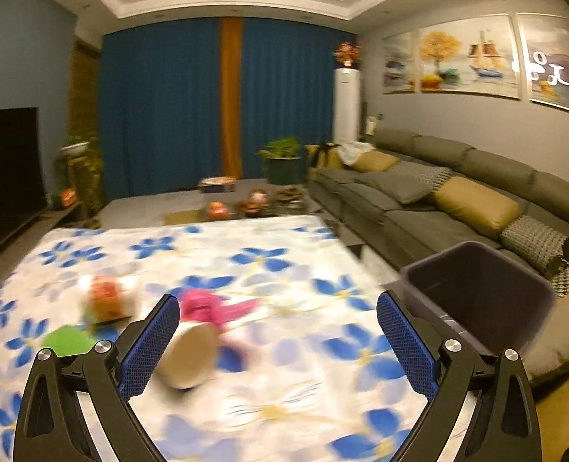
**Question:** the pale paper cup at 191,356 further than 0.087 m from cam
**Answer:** yes

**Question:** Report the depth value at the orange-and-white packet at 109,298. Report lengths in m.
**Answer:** 0.24 m

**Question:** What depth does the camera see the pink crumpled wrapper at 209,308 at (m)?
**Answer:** 0.26 m

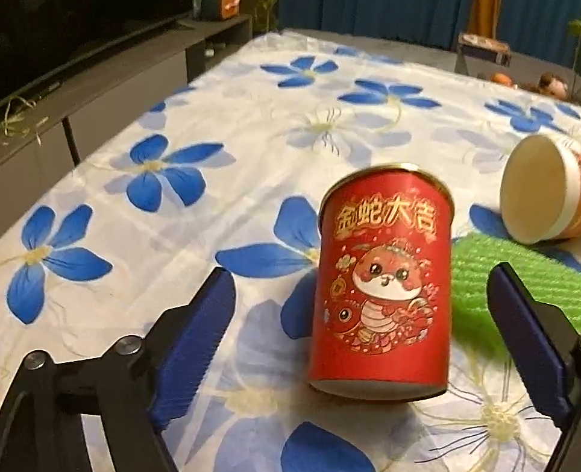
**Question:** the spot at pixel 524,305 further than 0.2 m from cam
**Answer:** no

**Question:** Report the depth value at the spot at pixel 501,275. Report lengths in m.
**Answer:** 0.09 m

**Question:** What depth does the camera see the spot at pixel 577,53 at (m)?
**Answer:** 0.86 m

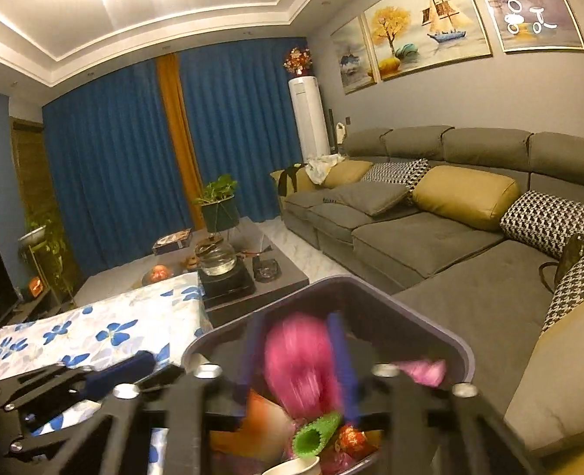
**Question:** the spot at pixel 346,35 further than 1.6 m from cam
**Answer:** yes

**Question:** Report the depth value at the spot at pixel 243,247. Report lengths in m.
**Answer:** 1.42 m

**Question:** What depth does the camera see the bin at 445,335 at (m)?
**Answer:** 0.18 m

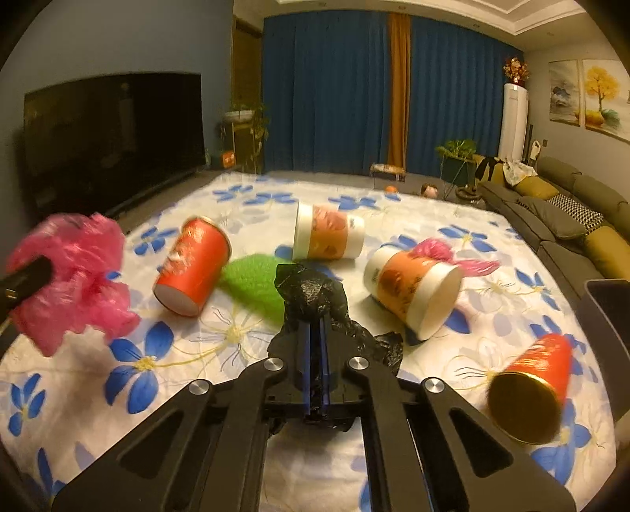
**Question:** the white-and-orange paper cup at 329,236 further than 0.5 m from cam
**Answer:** no

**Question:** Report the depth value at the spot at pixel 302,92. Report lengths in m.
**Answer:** 2.72 m

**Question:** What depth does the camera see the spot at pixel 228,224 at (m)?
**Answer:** 0.40 m

